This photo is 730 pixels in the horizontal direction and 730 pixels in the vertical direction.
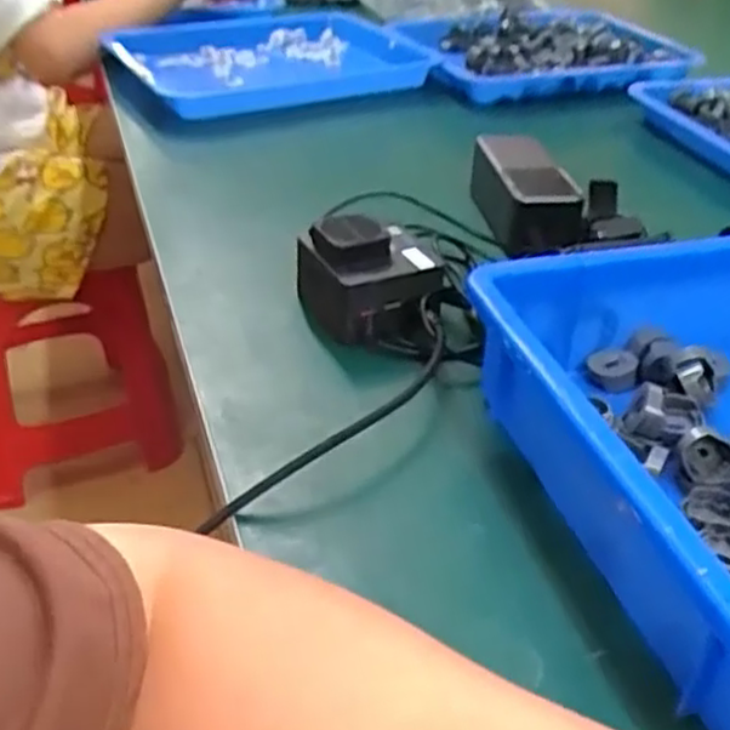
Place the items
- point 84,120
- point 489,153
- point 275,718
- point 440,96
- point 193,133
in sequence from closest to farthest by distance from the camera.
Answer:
point 275,718 < point 489,153 < point 193,133 < point 440,96 < point 84,120

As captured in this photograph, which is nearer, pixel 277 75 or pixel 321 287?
pixel 321 287

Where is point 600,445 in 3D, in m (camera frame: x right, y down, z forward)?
(0.098, 0.033, 0.359)

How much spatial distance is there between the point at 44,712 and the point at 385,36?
89.5cm

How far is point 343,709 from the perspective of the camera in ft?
0.85

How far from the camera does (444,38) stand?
105.8 centimetres

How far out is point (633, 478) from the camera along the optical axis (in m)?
0.34

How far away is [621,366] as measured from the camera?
0.51 m

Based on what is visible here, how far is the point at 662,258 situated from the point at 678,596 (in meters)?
0.24

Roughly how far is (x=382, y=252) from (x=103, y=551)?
311 millimetres

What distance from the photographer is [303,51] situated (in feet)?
3.35

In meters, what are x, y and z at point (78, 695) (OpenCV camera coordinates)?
(-0.083, 0.096, 0.252)

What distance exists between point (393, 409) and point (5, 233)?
82.6 cm

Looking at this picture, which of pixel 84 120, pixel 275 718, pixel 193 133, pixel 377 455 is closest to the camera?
pixel 275 718

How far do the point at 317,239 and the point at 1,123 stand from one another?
2.514ft

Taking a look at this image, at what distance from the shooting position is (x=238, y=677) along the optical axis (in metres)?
0.26

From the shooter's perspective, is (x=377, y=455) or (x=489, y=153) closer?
(x=377, y=455)

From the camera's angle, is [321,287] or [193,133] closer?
[321,287]

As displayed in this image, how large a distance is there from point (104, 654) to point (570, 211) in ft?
1.60

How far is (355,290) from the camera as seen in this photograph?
52.7 centimetres

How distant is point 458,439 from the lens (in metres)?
0.48

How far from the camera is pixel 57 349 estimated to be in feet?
6.12

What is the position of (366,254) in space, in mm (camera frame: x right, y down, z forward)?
(1, -70, 540)
